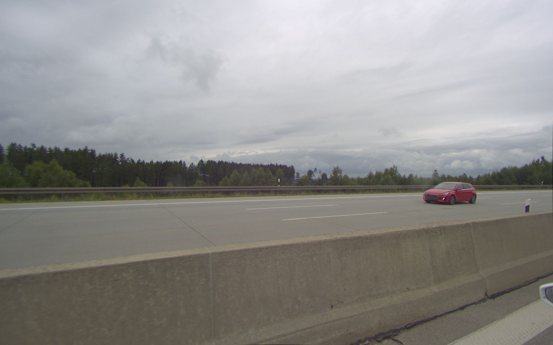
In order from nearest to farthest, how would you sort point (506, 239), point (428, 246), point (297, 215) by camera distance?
point (428, 246), point (506, 239), point (297, 215)

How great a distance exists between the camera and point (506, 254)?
408 cm

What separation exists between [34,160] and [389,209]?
57.4 meters

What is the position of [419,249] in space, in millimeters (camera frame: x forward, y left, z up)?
(3202, -1593, -817)

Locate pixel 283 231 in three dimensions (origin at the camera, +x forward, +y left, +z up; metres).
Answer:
(8.68, -0.15, -1.68)

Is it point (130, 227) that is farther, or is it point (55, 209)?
point (55, 209)

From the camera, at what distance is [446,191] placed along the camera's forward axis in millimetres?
19978

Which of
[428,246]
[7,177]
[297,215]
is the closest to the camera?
[428,246]

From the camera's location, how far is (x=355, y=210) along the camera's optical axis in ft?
46.5

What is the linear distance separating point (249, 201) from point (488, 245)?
44.5 ft

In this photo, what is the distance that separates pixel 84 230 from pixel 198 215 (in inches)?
152

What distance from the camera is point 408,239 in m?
3.06

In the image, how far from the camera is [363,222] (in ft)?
34.5

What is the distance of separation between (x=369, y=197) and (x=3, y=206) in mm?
21215

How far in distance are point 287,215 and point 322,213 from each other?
184 cm

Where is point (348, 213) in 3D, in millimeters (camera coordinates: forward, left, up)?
(12750, -3136, -1683)

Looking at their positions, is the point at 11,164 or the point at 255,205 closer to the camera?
the point at 255,205

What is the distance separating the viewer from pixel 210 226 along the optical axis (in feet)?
30.2

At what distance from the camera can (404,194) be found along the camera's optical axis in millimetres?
24895

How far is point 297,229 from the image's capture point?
9.01 metres

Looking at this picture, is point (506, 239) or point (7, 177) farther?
point (7, 177)

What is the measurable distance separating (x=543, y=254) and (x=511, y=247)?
99cm

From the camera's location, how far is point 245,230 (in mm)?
8632
